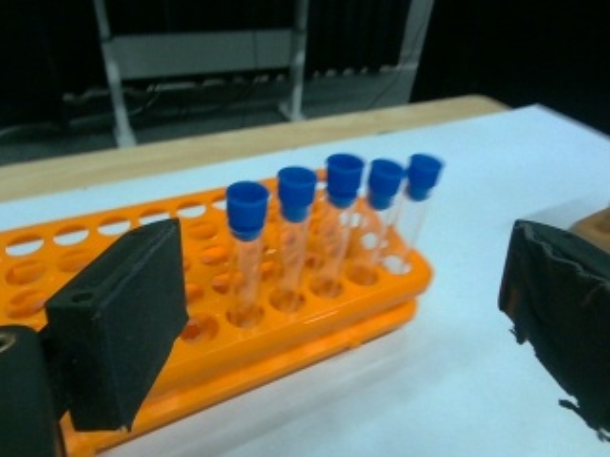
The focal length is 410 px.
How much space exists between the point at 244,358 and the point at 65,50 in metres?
1.958

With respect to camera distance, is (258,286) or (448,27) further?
(448,27)

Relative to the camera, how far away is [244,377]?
200 mm

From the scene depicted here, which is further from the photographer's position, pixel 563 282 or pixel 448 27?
pixel 448 27

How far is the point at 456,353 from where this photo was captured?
24.9 centimetres

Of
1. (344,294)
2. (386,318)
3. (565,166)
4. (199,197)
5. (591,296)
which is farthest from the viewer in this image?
(565,166)

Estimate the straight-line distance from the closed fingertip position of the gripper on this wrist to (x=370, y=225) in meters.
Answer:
0.089

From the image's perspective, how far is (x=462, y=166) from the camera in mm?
436

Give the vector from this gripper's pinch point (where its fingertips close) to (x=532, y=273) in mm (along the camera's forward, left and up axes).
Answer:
(-30, -35, -2)

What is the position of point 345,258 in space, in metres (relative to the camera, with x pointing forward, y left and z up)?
(0.220, -0.022, -0.016)

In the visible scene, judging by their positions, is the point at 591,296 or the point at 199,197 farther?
the point at 199,197

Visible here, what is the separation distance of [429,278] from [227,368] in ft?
0.390

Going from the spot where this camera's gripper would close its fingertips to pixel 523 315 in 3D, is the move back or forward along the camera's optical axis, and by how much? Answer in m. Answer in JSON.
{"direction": "back", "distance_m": 0.027}

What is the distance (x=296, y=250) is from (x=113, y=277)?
0.393 feet

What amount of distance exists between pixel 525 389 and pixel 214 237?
0.647 feet

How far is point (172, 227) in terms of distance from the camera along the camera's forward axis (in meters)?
0.086

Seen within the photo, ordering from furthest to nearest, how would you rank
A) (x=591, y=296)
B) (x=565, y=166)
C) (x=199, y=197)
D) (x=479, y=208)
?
(x=565, y=166) > (x=479, y=208) > (x=199, y=197) > (x=591, y=296)

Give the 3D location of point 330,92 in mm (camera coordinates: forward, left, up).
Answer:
(2248, -140, 741)

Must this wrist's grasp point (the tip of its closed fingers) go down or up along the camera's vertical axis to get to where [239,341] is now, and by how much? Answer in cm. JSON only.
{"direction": "down", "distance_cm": 4.4}

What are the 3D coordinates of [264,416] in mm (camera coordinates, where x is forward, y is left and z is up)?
(206, 21, -94)

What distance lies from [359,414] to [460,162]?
31.6cm

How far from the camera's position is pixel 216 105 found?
1.965 meters

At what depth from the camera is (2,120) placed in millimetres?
1601

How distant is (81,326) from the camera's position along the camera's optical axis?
61mm

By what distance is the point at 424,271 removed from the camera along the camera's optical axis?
0.764 ft

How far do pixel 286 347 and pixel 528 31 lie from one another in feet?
4.068

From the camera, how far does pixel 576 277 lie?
0.236 ft
